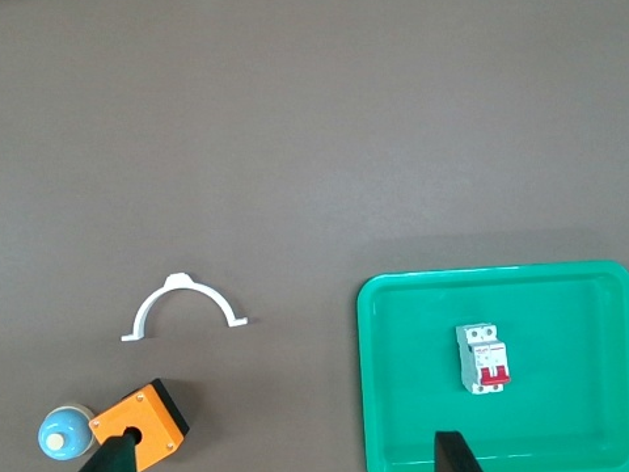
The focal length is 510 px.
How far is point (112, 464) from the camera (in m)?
0.13
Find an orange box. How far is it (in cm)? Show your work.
Pixel: (148, 413)
Opposite edges: (122, 400), (159, 459)
Span in the image = √((159 − 122)² + (459 − 400)²) = 70 px
Actual span ≈ 7.7 cm
Depth = focal length × actual span ÷ span in the image = 510 × 7.7 ÷ 70 = 56.1 cm
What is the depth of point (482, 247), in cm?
62.5
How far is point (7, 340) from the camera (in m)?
0.62
